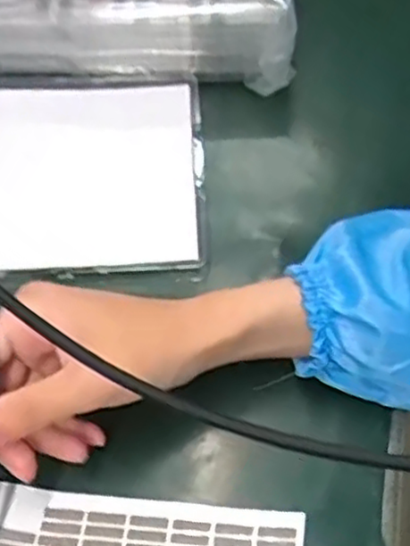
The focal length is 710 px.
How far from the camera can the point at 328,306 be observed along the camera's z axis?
350 millimetres

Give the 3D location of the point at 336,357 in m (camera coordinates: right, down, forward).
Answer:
(0.068, 0.043, 0.358)

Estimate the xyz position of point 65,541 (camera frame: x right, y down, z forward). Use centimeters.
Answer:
(-6.9, 13.3, 34.3)

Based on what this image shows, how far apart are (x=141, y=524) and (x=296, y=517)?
7.7 centimetres

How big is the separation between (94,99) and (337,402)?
0.913 feet

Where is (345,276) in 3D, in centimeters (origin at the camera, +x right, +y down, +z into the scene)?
(7.0, 0.2, 34.9)

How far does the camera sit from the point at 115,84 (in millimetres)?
521

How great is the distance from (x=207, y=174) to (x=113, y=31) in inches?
4.47

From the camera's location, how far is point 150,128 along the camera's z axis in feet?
1.706

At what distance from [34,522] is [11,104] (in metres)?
0.296

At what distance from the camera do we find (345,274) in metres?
0.349

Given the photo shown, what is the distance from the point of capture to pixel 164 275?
434 millimetres

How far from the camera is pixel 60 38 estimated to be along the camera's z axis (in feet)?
1.636

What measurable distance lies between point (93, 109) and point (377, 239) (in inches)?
9.28

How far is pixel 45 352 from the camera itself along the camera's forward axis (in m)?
0.343

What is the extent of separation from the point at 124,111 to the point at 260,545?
31.6 cm

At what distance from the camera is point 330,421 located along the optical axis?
373 mm

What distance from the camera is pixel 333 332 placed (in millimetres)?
352
